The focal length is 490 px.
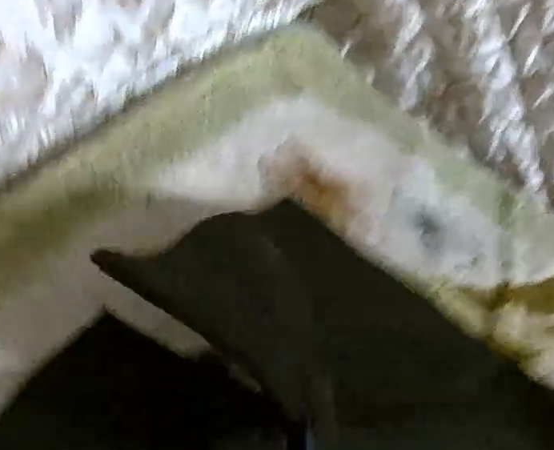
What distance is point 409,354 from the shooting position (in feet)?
0.607

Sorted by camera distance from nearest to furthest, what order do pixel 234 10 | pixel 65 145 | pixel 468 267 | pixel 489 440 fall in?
pixel 489 440, pixel 65 145, pixel 468 267, pixel 234 10

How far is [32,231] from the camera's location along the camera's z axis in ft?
0.585

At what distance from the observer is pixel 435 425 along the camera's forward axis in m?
0.160

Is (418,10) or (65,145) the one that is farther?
(418,10)

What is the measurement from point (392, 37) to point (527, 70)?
0.122 metres

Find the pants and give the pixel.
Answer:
(340, 318)

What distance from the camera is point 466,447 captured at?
15.4cm

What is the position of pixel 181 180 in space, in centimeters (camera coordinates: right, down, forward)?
(-4.5, -2.1, 22.8)

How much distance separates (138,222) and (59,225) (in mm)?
34

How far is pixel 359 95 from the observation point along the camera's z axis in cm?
38.3

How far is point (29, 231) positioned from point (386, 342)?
148 millimetres

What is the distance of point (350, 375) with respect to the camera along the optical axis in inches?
6.59

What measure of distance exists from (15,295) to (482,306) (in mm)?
238

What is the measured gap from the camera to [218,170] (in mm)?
246

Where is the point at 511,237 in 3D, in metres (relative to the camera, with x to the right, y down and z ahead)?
(0.172, 0.007, 0.334)

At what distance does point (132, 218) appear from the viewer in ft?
0.664

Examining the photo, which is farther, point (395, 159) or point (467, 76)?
point (467, 76)
